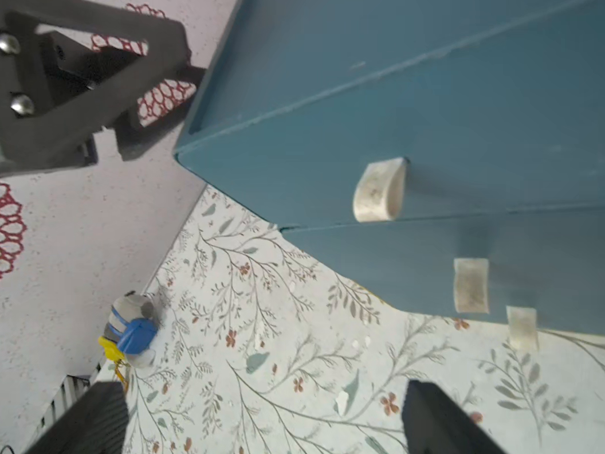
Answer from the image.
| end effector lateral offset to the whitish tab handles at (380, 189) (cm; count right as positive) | 3.7 |
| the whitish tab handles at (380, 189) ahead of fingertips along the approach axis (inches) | 1.9 |
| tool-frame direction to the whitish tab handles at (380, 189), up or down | up |
